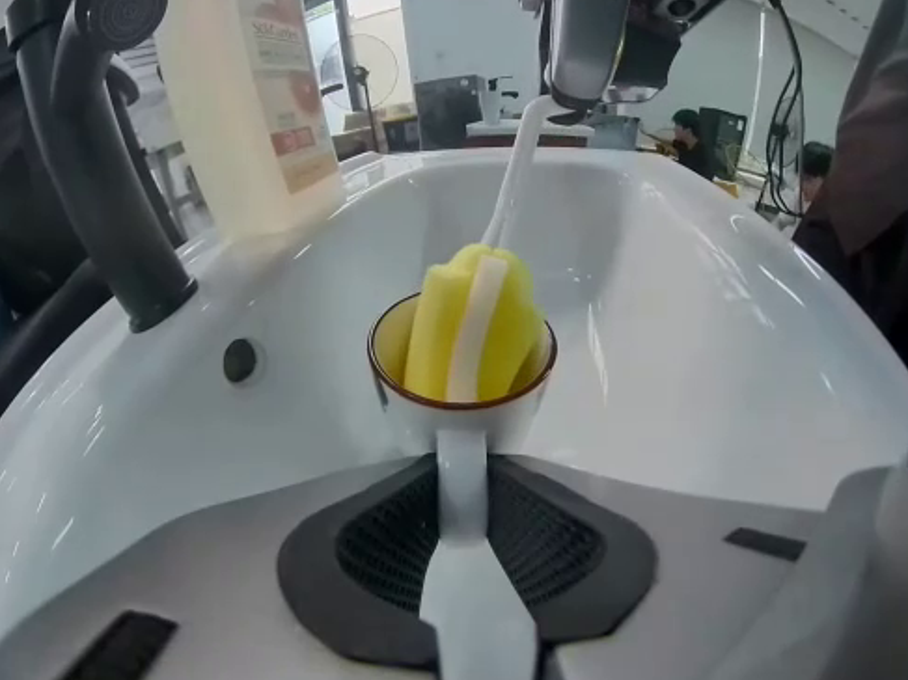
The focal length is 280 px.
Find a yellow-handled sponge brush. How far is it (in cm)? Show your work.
Pixel: (478, 323)
Edges: (417, 314), (537, 338)
Size in pixels = √((537 − 417)² + (338 − 314)²) = 122 px
Real size ≈ 4.9 cm
Distance from the camera = focal length × real size / size in pixels = 280 × 4.9 / 122 = 11.2 cm
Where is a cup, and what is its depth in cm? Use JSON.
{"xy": [461, 433], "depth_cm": 10.0}
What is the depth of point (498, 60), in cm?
237.2
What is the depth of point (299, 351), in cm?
14.6
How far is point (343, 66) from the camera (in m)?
2.637
